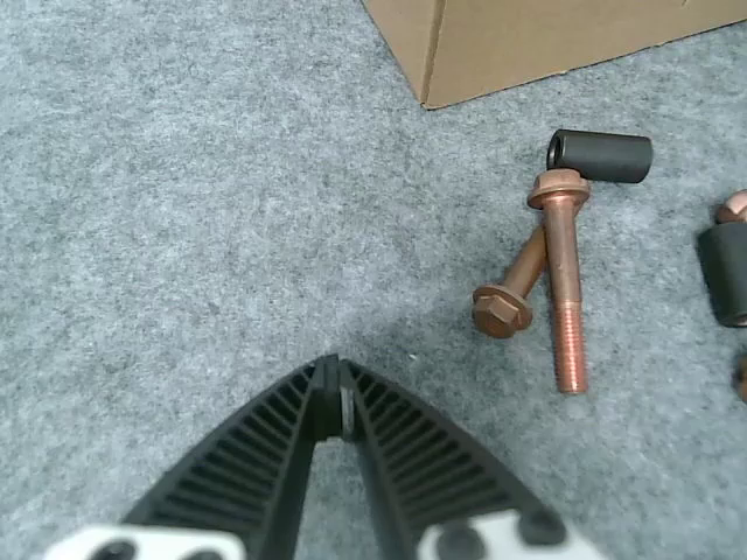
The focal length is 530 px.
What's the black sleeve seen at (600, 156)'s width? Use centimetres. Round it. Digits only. 2
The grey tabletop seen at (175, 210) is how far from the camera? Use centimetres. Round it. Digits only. 20
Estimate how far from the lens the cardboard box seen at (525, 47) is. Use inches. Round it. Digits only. 8
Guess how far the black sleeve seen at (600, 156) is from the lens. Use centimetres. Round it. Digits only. 20
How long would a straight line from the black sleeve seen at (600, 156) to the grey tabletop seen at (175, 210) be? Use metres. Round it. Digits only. 0.16
